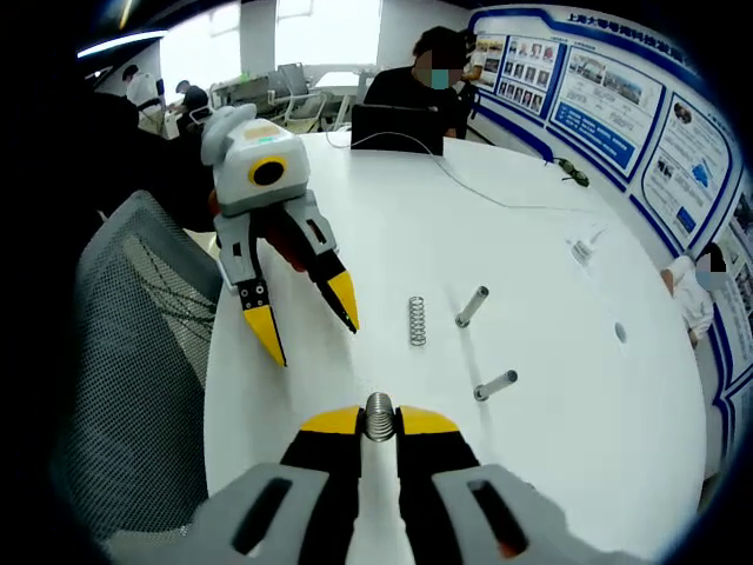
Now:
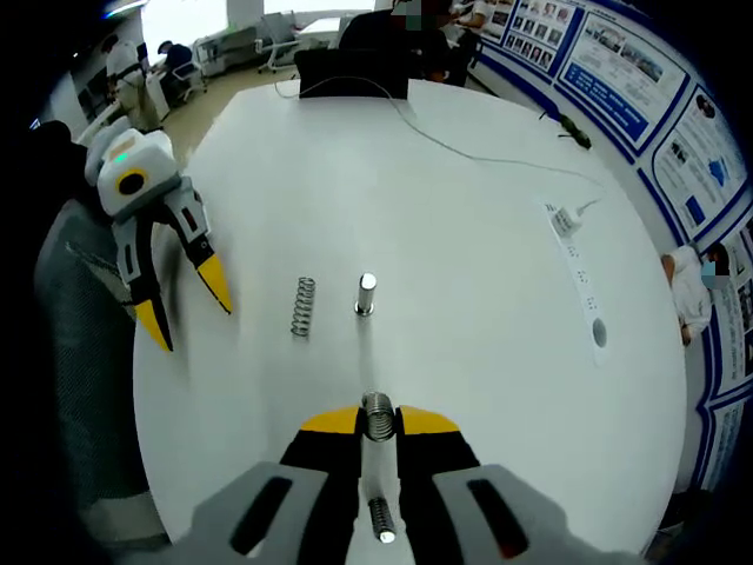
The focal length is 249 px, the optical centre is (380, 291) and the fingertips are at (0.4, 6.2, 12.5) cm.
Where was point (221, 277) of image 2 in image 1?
[351, 294]
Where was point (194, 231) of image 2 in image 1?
[323, 244]
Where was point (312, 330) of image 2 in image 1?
[427, 340]
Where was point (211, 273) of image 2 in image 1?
[342, 289]
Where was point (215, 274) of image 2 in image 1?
[346, 291]
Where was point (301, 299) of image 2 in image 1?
[415, 315]
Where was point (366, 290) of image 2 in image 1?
[483, 297]
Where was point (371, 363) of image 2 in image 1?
[475, 364]
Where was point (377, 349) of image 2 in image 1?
[477, 352]
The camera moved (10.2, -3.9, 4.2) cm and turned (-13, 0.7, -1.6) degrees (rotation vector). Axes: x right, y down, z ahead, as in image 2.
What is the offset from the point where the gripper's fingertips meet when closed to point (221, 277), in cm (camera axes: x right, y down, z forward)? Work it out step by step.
Same point in image 1: (351, 294)
Lens distortion: too large to triangulate
Estimated depth ≈ 17.2 cm
Right of the camera ≈ -12.9 cm
Down from the camera ≈ -1.1 cm
From the fingertips = (right, down, depth) − fingertips = (-12.9, -1.1, 17.2) − (0.4, 6.2, 12.5) = (-13.3, -7.3, 4.7) cm
Would the fingertips close on that exact spot? no
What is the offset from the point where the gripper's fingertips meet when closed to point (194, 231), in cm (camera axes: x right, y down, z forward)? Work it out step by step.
Same point in image 1: (323, 244)
Lens distortion: too large to triangulate
Estimated depth ≈ 16.1 cm
Right of the camera ≈ -15.6 cm
Down from the camera ≈ -5.0 cm
From the fingertips = (right, down, depth) − fingertips = (-15.6, -5.0, 16.1) − (0.4, 6.2, 12.5) = (-16.0, -11.2, 3.6) cm
Would the fingertips close on that exact spot? no
